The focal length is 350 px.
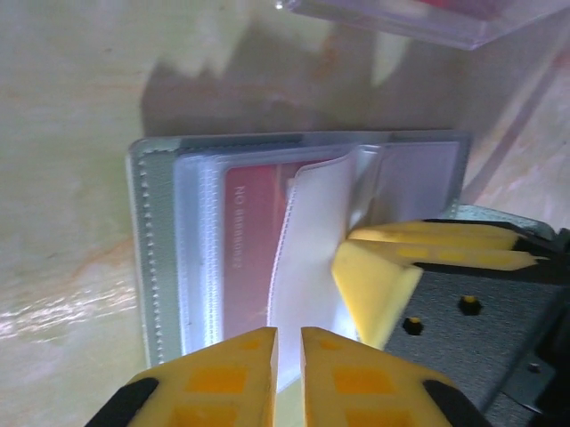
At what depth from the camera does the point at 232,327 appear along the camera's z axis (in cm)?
12.5

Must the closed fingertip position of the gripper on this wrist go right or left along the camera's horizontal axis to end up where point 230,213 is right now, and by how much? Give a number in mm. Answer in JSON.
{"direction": "left", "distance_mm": 18}

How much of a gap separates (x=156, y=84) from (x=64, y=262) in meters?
0.06

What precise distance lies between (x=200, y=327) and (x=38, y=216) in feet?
0.20

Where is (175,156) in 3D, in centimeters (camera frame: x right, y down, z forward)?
(-3.1, -1.6, 9.8)

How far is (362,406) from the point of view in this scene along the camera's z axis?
5.8 centimetres

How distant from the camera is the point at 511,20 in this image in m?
0.17

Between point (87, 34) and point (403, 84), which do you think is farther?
point (403, 84)

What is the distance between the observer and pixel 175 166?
0.321 feet

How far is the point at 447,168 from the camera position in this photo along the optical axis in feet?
0.57

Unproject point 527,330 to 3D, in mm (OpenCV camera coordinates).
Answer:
(65, 31, 93)

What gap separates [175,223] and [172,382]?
0.05 m

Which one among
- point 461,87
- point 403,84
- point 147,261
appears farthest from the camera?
point 461,87

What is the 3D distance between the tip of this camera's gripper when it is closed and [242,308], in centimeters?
3.4

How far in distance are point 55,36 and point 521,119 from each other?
0.23 m

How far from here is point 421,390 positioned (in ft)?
0.20

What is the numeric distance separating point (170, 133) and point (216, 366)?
65 millimetres

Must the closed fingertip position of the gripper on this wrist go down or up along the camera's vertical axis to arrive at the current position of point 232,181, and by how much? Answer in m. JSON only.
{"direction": "up", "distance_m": 0.039}

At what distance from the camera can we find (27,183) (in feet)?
0.28

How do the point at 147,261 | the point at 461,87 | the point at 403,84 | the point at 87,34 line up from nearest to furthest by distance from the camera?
the point at 87,34 → the point at 147,261 → the point at 403,84 → the point at 461,87

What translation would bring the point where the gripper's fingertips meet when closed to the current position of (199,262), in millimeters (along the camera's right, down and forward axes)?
(-28, -14, 15)

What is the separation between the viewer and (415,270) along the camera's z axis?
10.1 centimetres

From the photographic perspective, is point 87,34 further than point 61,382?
No

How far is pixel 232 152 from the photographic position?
4.10 inches

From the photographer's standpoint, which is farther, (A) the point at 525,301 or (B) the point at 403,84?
(B) the point at 403,84

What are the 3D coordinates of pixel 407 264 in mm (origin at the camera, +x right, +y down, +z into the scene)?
(37, 15, 105)

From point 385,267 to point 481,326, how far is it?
0.03m
